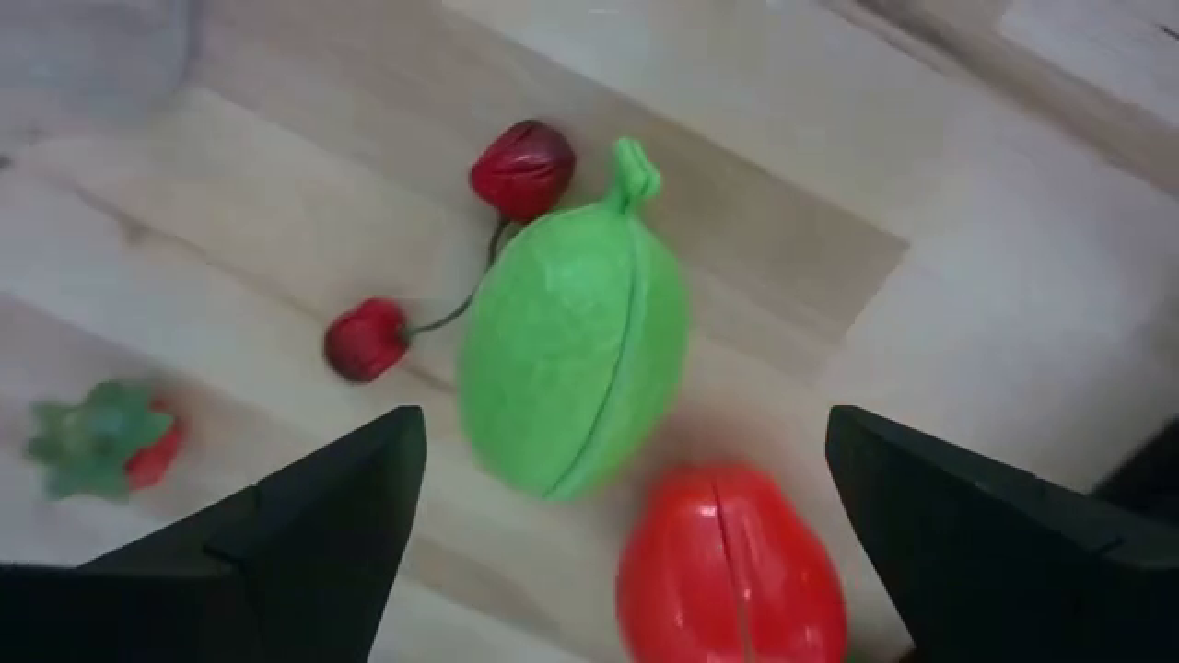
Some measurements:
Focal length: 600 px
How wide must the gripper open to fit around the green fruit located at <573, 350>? About 4.7 centimeters across.
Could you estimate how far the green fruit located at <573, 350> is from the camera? Depth: 11.4 centimeters.
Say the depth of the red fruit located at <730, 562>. Approximately 14.1 centimeters.
